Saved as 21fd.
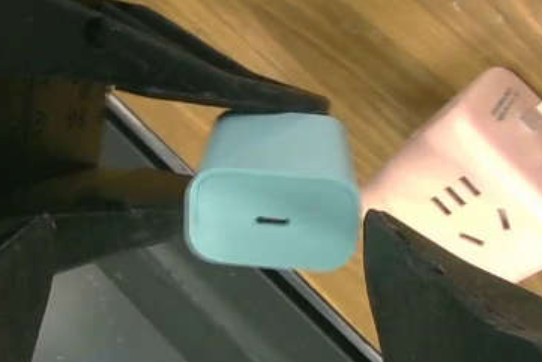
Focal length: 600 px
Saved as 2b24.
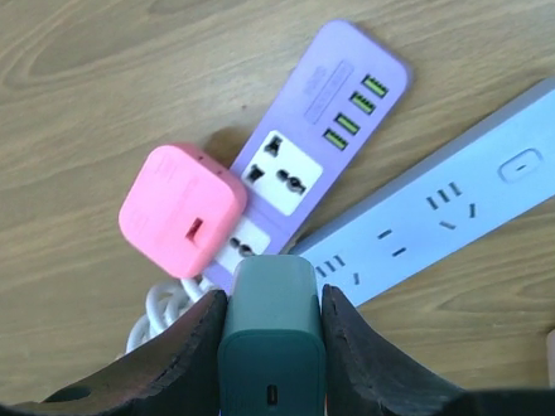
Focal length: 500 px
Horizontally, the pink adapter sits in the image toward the left.
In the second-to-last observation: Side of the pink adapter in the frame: right.
